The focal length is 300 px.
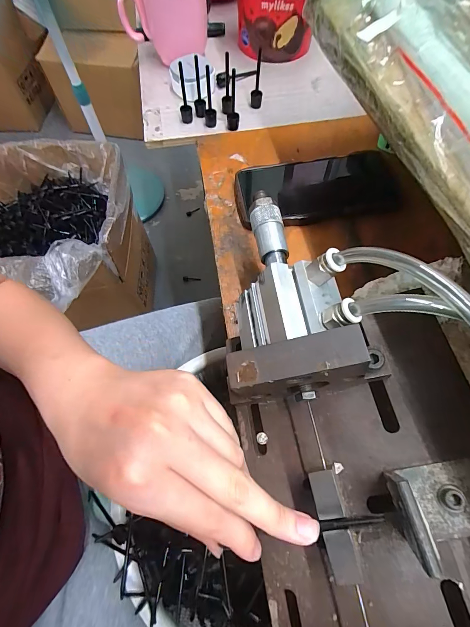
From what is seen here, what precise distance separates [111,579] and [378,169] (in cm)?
54.5

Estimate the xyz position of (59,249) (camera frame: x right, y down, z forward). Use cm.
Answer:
(-35.9, -12.9, 61.1)

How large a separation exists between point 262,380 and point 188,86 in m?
0.410

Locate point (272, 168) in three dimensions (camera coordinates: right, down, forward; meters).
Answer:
(0.041, -0.161, 0.341)

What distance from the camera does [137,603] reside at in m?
0.321

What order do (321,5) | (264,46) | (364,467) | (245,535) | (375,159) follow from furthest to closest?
(264,46) → (375,159) → (321,5) → (364,467) → (245,535)

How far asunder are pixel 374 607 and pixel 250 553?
76 mm

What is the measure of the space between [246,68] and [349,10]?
25.6cm

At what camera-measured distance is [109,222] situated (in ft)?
2.167

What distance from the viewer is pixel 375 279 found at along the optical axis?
0.827 feet

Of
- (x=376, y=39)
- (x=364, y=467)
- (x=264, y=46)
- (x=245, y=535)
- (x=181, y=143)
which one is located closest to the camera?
(x=245, y=535)

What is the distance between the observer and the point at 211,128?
0.387 m

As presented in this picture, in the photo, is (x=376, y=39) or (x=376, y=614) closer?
(x=376, y=614)

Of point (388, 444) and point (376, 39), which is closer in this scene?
point (388, 444)

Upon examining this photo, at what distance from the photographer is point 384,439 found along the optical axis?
7.43 inches

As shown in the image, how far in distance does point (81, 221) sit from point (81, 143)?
0.610 ft

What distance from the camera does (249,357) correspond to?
0.160 m

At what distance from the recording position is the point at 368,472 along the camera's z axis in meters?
0.185

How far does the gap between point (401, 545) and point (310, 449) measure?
0.215 ft

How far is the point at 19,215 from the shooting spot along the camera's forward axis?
77.5 centimetres

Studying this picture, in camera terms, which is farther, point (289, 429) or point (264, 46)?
point (264, 46)

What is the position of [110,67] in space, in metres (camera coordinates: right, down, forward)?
(-0.479, -0.940, 1.169)

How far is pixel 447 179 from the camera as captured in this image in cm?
15.7
